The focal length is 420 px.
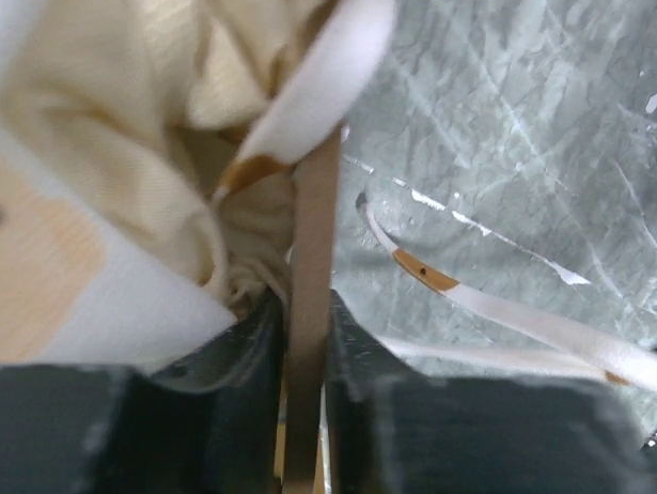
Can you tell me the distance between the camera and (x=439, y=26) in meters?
0.175

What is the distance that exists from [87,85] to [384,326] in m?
0.169

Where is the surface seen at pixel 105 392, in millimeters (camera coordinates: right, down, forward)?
(-18, 12, 33)

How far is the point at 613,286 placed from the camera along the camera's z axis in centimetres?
22.2

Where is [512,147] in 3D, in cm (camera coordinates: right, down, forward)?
(8.5, -4.6, 19.4)

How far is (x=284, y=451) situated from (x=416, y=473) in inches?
3.92

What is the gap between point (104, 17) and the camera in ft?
0.317

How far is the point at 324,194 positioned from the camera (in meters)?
0.106

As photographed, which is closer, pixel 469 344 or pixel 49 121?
pixel 49 121

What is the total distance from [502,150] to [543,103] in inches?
1.03

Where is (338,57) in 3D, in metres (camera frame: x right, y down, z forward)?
(0.002, -0.039, 0.085)

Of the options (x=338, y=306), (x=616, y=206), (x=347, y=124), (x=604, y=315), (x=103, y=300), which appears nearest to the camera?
(x=103, y=300)

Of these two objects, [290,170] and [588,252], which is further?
[588,252]

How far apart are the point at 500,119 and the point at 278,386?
0.153 metres

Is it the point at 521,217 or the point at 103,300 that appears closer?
the point at 103,300

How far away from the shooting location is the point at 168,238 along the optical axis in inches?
4.36

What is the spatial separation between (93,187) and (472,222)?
0.164 metres

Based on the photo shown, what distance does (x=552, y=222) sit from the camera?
0.681 feet

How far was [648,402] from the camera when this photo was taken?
0.250 m

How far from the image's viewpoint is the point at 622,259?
21.7 cm

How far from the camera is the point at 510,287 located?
8.55 inches

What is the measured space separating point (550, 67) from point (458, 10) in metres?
0.049

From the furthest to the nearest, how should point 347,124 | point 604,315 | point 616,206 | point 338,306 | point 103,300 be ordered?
point 604,315, point 616,206, point 347,124, point 338,306, point 103,300
